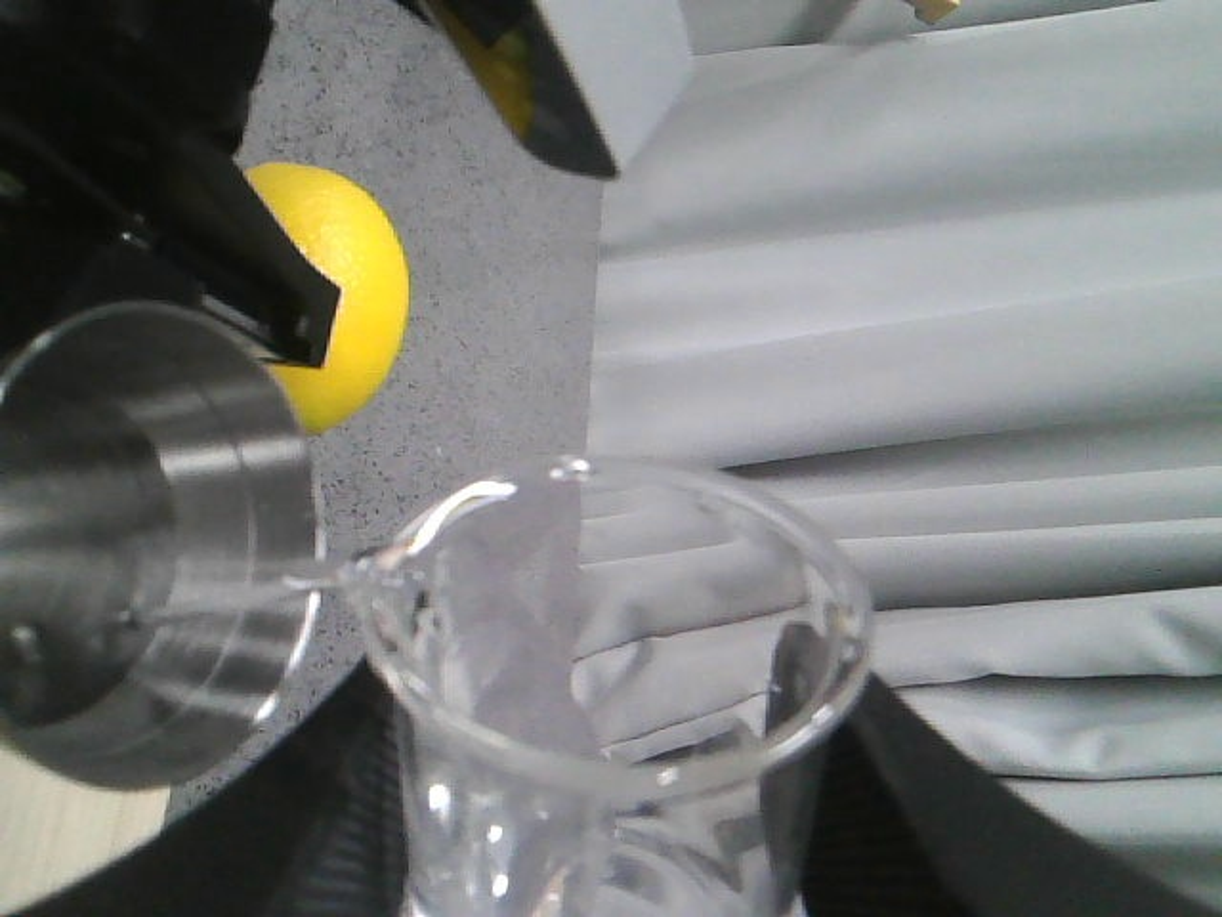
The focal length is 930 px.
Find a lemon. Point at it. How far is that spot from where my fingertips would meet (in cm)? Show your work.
Where the fingertips would meet: at (623, 692), depth ~ 11.7 cm
Lemon: at (329, 214), depth ~ 27.5 cm
Ahead = object depth - fingertip depth = 27.5 - 11.7 = 15.8 cm
Right of the fingertips ~ -8.5 cm
Down from the fingertips ~ -9.7 cm
Straight-line distance = sqrt(ahead**2 + right**2 + down**2) = sqrt(15.8**2 + (-8.5)**2 + (-9.7)**2) = 20.4 cm
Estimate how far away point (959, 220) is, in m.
0.68
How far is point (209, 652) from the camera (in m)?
0.11
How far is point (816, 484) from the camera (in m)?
0.63
